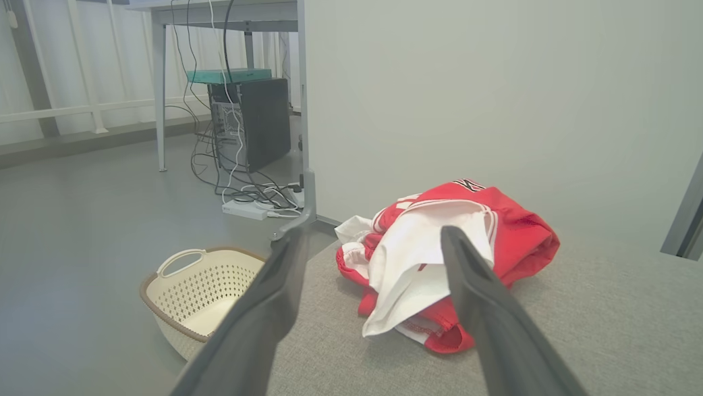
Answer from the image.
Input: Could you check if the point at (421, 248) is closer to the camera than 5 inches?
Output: no
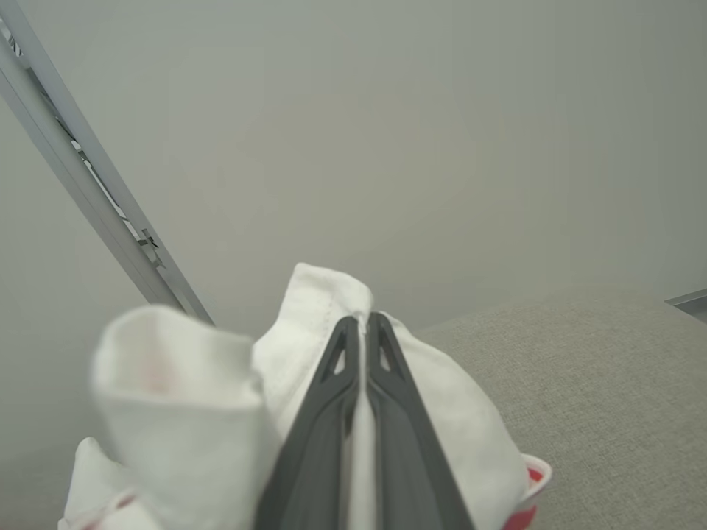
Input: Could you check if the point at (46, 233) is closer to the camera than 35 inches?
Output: yes
